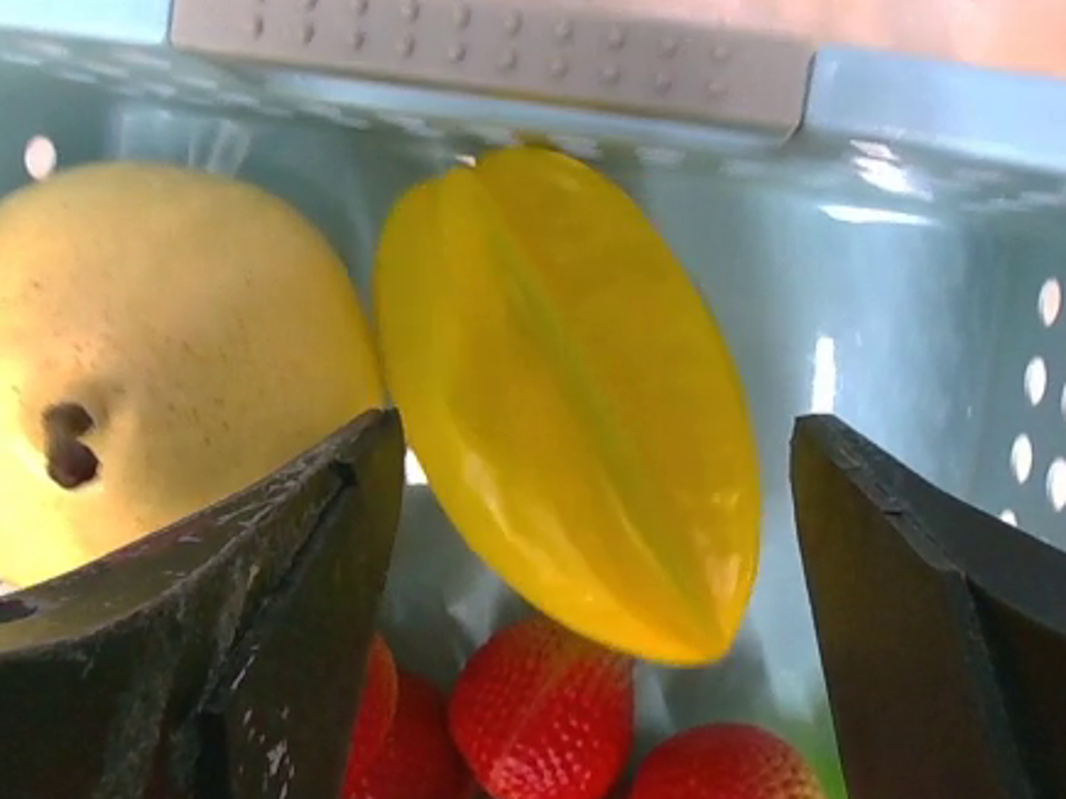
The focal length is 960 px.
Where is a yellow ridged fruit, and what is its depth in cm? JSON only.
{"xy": [577, 324], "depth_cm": 14.5}
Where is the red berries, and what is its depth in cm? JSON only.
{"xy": [552, 714], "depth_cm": 18.3}
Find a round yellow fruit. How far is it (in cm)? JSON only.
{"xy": [111, 356], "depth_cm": 13.5}
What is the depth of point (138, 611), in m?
0.072
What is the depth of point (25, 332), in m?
0.135
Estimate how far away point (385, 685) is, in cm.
18.7
